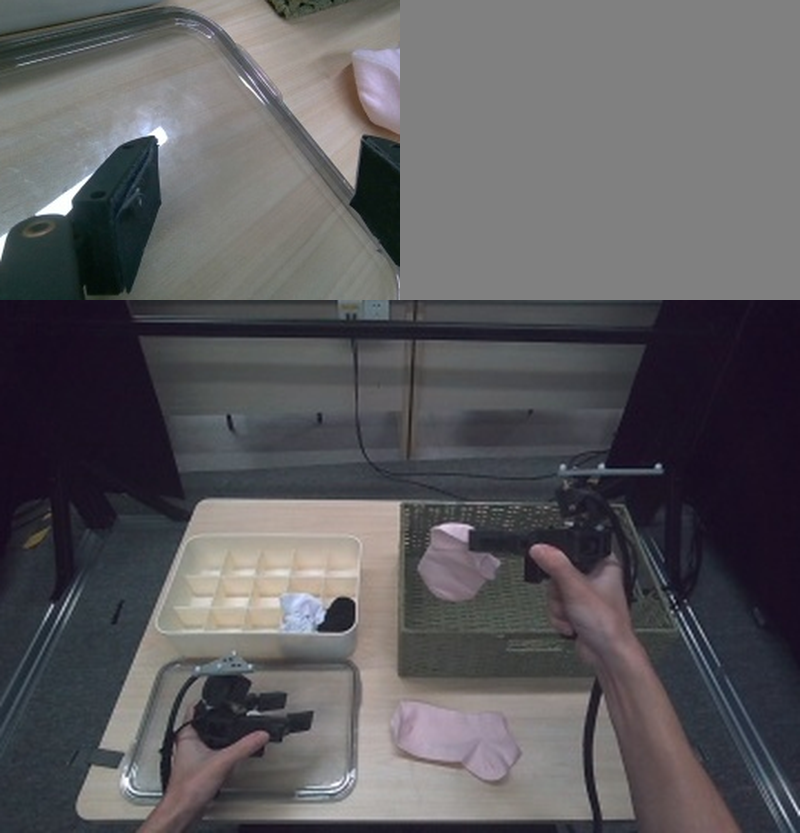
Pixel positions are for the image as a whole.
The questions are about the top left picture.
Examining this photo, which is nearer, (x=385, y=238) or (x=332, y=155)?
(x=385, y=238)

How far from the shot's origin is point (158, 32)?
0.175 meters

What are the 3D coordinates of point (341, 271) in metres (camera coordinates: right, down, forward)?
(0.067, 0.057, 0.152)

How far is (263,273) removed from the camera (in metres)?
0.138

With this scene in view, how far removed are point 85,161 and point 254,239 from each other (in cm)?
7.7

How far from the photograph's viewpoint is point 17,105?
0.133 metres

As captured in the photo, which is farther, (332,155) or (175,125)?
(332,155)

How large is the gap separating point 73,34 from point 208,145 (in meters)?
0.081

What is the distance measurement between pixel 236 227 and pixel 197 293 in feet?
0.103

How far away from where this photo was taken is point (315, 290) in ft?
0.469

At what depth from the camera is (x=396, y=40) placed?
275mm

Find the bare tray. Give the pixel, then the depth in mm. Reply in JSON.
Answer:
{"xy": [300, 138], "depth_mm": 179}

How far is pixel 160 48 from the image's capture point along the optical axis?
0.172 metres

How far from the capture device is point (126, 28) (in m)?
0.168

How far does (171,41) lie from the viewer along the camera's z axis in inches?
6.92

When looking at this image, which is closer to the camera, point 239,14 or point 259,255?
point 259,255

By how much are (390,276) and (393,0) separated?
27.8cm

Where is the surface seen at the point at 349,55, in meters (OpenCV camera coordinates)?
(0.112, -0.071, 0.236)
